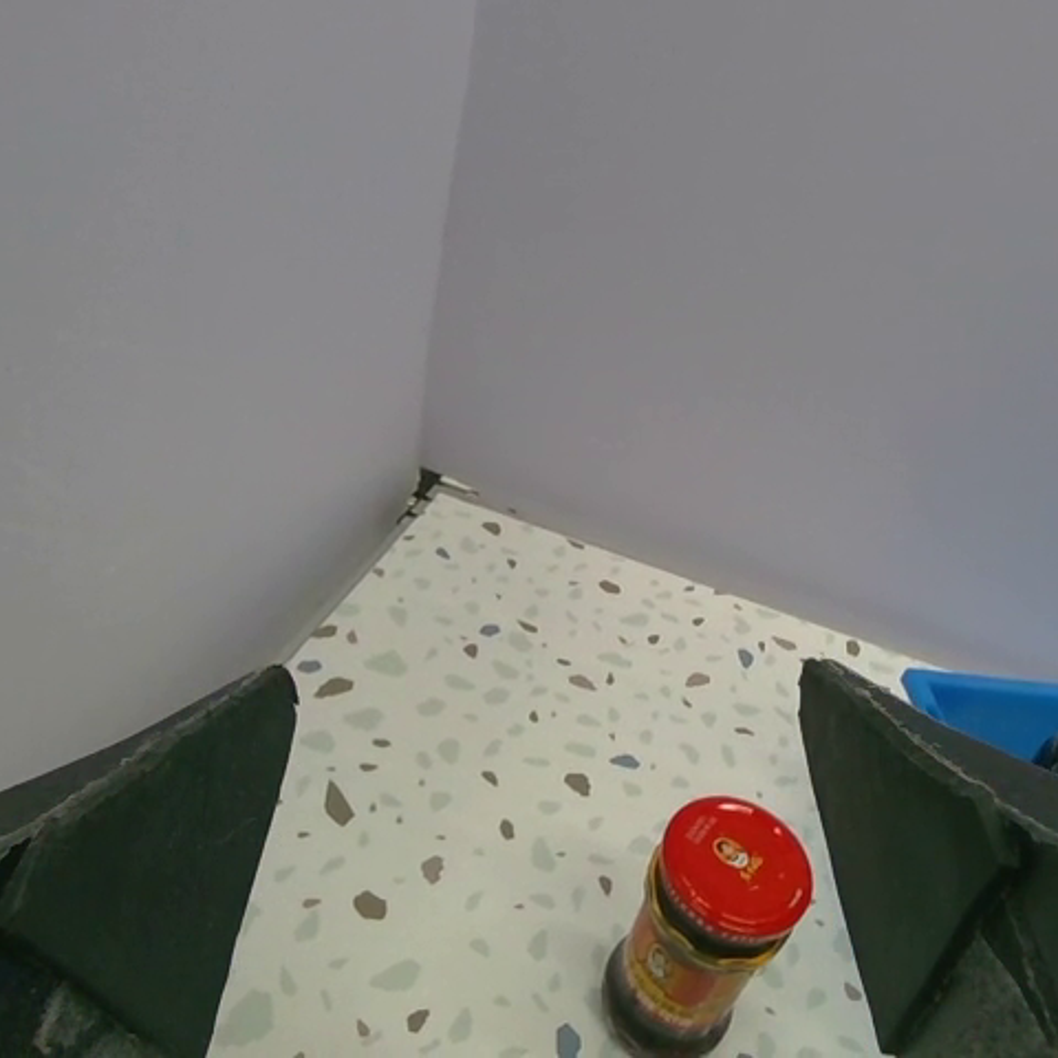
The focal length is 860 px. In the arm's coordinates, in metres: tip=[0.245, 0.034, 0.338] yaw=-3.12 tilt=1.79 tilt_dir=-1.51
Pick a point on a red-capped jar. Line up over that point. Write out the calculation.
Red-capped jar: at (730, 871)
Spot straight below the gripper: below the image
Error right in the image: about 0.107 m
Error up in the image: about 0.102 m
Image right, in the arm's axes = (cos(yaw), sin(yaw)) = (cos(-3.12), sin(-3.12)) = (-1.000, -0.022)
Image up, in the arm's axes = (-sin(yaw), cos(yaw)) = (0.022, -1.000)
Move = error right * image right + error up * image up = 0.107 * (-1.000, -0.022) + 0.102 * (0.022, -1.000) = (-0.105, -0.104) m
Target = tip + move = (0.245, 0.034) + (-0.105, -0.104) = (0.140, -0.070) m
Distance to move = sqrt((-0.105)^2 + (-0.104)^2) = 0.148 m
Lined up before moving (within 0.02 m)? 0.148 >= 0.02, so no
